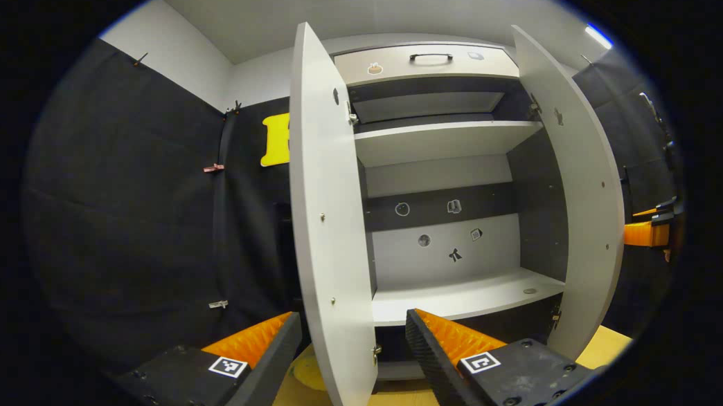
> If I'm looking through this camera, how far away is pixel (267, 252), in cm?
88.3
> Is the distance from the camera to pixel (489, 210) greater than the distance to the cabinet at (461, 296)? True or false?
true
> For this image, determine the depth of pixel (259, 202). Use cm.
91.4
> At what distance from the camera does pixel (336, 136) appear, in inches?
12.5
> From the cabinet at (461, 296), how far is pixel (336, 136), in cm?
52.9
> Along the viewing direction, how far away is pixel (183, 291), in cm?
58.2
